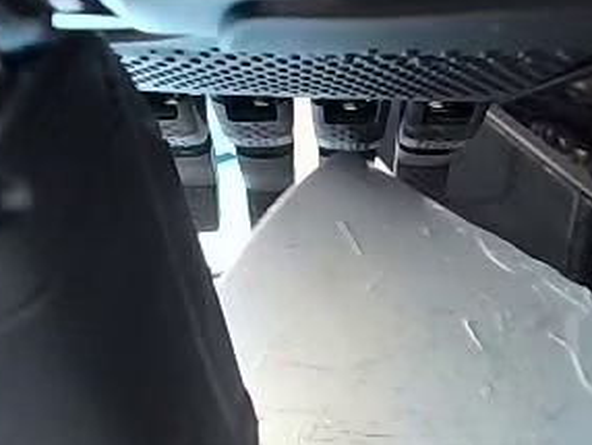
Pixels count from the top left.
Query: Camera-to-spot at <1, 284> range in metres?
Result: 0.050 m.
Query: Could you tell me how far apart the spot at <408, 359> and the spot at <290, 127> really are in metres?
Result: 0.058 m.
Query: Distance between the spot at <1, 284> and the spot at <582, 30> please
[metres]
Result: 0.058 m.
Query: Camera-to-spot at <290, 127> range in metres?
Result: 0.134 m.
